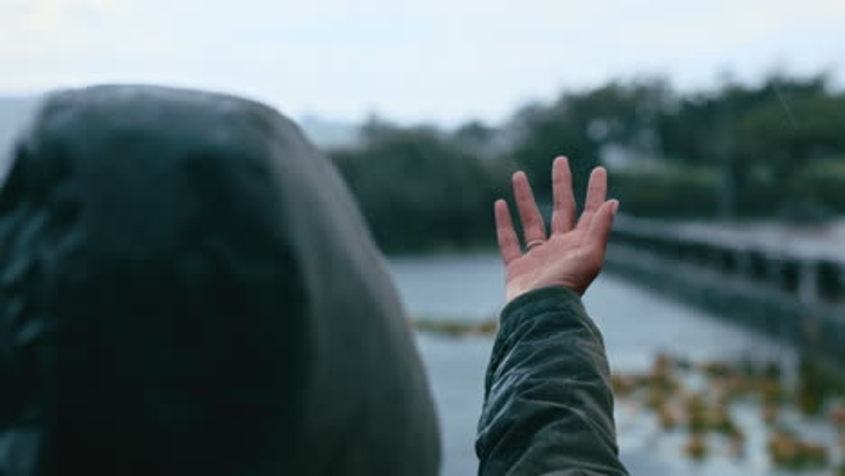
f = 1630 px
Estimate how far from the lens the sleeve cuff at (540, 302) is. Answer: roughly 1.88 m
